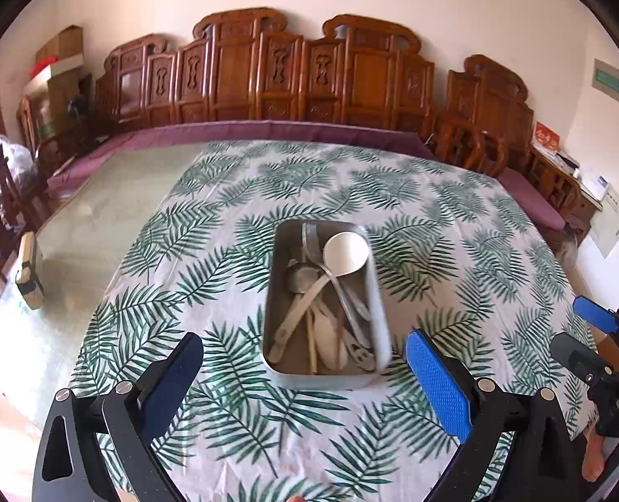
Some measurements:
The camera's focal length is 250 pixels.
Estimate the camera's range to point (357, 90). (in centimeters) 110.2 cm
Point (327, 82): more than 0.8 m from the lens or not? Yes
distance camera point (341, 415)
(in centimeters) 21.7 cm
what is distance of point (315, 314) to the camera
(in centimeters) 28.0 cm
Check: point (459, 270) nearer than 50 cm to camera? Yes
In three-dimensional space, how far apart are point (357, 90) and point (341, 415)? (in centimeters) 134.9 cm
